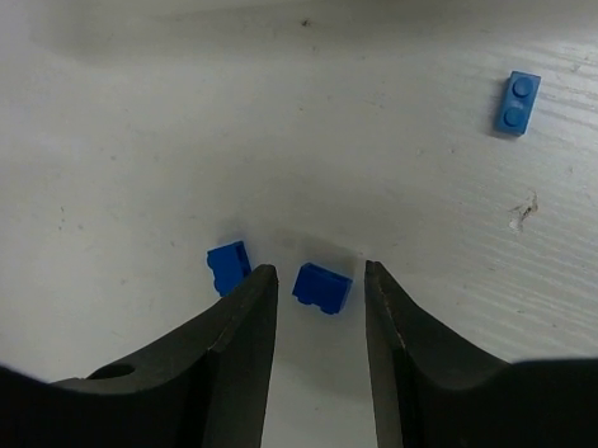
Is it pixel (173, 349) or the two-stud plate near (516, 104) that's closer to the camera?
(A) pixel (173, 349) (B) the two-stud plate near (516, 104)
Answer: A
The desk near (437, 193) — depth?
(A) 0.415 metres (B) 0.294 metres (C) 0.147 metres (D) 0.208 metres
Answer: C
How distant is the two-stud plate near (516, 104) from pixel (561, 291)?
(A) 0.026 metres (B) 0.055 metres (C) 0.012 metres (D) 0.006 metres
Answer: B
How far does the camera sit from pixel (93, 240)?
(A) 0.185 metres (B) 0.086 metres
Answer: A
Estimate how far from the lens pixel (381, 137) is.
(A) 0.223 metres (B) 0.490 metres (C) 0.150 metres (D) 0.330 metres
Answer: C
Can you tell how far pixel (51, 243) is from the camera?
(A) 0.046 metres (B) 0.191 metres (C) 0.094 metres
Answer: B
